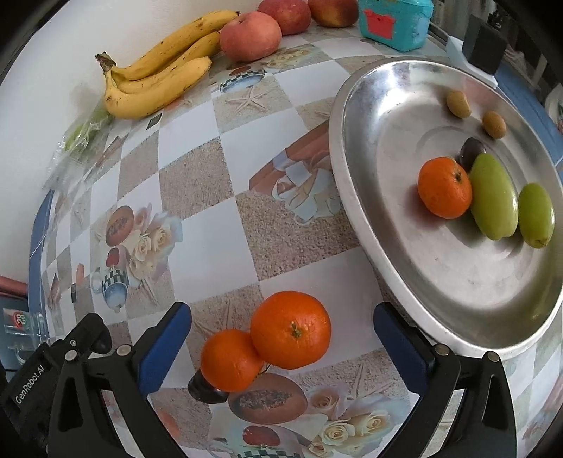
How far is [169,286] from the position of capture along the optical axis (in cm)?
14.4

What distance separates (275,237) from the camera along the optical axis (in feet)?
0.44

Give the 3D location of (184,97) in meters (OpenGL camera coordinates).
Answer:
(-0.114, 0.171, -0.195)

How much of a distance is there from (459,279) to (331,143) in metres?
0.11

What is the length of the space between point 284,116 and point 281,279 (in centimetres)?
12.5

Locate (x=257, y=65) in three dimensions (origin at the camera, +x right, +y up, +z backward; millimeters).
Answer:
(-26, 197, -181)

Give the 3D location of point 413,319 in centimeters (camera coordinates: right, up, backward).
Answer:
(5.8, -3.3, -7.7)

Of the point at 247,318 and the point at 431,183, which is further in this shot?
the point at 247,318

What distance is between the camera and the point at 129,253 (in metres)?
0.16

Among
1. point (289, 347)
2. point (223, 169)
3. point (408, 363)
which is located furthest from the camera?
point (223, 169)

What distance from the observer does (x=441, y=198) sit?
0.09 meters

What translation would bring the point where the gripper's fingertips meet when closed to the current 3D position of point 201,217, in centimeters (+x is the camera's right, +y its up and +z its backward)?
(-5.9, 5.5, -2.0)

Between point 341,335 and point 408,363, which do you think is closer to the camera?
point 408,363

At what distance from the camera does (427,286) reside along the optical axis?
0.331 feet

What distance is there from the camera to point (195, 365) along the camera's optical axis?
4.97 inches

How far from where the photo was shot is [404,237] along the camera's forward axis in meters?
0.11

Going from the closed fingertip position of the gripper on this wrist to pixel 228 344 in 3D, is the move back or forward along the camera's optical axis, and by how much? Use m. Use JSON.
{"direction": "back", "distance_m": 0.033}

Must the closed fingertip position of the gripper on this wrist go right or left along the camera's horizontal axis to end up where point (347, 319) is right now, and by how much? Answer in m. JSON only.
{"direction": "right", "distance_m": 0.037}

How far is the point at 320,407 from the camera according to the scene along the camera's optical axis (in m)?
0.10

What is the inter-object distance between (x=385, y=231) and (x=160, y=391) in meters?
0.20

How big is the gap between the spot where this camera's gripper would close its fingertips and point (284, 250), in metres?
0.03

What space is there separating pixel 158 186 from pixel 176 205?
3.5 cm

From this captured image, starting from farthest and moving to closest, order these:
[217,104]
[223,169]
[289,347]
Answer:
1. [217,104]
2. [223,169]
3. [289,347]

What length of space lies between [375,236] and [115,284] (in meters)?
0.22

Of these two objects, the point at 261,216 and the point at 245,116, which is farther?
the point at 245,116

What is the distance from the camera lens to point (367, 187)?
11.1 centimetres

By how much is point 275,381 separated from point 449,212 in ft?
0.47
